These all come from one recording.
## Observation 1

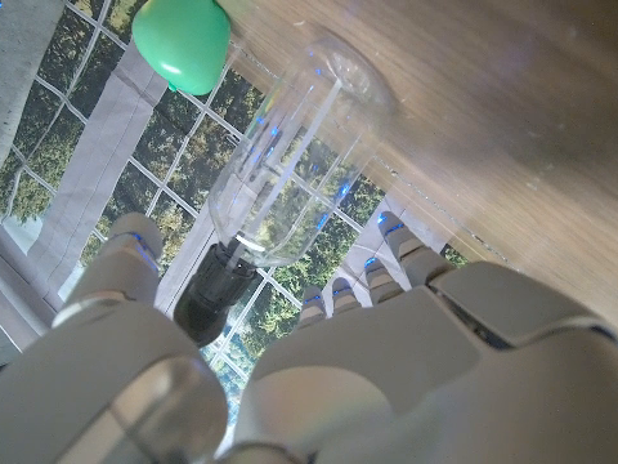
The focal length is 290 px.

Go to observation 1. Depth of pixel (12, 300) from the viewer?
around 86.2 cm
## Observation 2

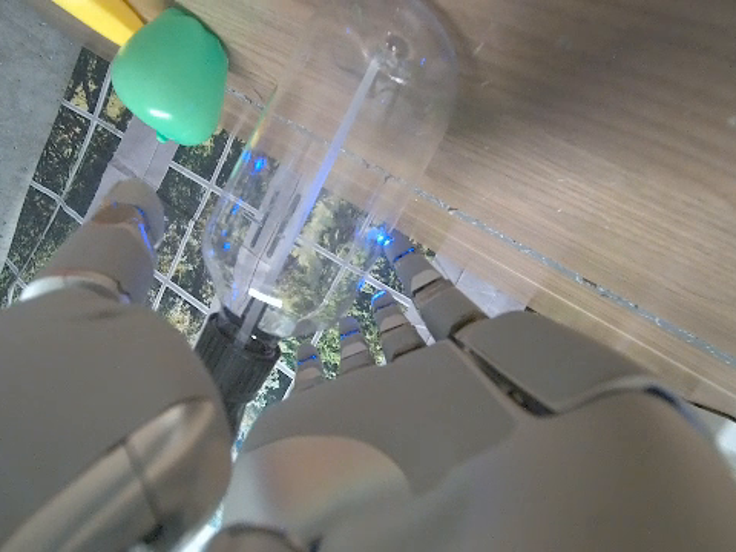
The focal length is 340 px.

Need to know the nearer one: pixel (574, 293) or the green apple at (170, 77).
the green apple at (170, 77)
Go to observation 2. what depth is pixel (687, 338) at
around 25.7 cm
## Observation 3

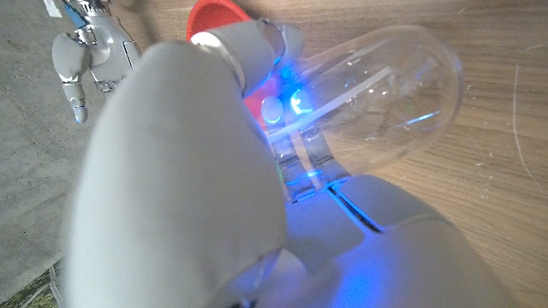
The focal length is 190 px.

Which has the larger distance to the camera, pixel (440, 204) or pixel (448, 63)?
pixel (440, 204)
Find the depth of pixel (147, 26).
around 42.6 cm
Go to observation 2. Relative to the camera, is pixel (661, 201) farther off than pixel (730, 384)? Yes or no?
no
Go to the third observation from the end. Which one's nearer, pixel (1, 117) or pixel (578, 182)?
pixel (578, 182)
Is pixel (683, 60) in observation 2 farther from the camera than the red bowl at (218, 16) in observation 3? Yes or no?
no
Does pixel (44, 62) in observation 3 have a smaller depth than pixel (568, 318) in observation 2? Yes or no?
no
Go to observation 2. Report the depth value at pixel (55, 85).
around 77.3 cm
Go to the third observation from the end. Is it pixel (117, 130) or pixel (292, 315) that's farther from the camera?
pixel (117, 130)
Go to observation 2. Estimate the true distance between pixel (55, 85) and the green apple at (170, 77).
around 87.8 cm
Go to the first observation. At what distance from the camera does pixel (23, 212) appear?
around 88.7 cm
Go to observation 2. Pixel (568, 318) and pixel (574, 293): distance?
around 12.5 cm
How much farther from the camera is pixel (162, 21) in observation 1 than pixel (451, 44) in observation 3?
8.6 cm
